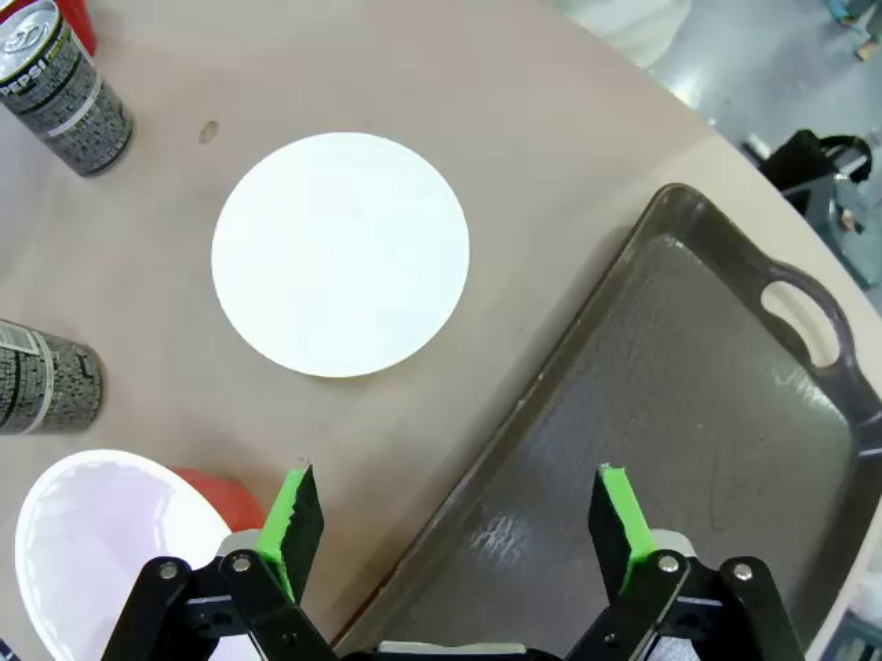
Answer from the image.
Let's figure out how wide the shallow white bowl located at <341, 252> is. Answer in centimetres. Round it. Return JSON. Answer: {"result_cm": 11}
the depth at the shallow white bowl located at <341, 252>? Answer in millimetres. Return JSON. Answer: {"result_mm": 216}
